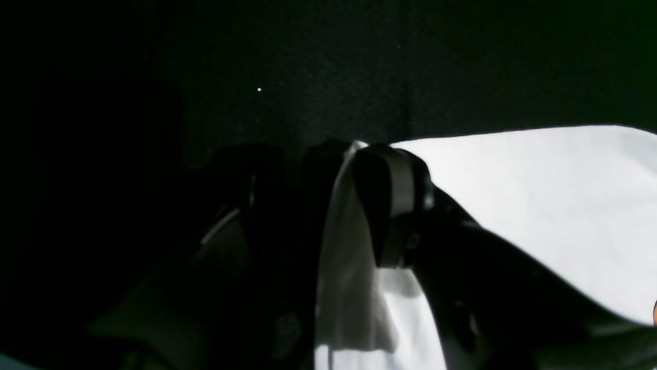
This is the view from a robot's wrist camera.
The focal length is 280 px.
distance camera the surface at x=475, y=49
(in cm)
13.3
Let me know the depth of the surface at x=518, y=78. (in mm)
140
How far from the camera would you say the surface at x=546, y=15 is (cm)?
14.8
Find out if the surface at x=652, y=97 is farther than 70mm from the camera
yes
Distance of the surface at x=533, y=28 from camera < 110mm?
no
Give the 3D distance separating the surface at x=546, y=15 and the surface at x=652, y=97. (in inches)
3.7
